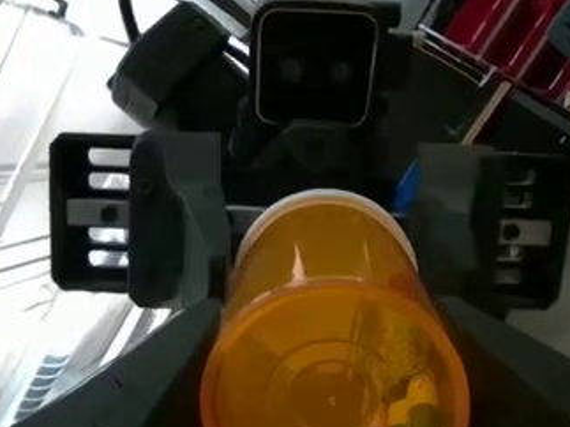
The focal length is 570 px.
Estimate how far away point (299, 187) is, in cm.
20.9
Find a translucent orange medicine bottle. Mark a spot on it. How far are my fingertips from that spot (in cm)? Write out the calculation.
Where the fingertips would meet: at (321, 319), depth ~ 10.9 cm
Translucent orange medicine bottle: at (332, 380), depth ~ 8.0 cm
Ahead = object depth - fingertip depth = 8.0 - 10.9 = -2.9 cm
Right of the fingertips ~ -0.1 cm
Down from the fingertips ~ 0.4 cm
Total distance = sqrt(ahead**2 + right**2 + down**2) = sqrt((-2.9)**2 + (-0.1)**2 + 0.4**2) = 2.9 cm
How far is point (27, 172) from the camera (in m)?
3.41
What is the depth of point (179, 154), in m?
0.18
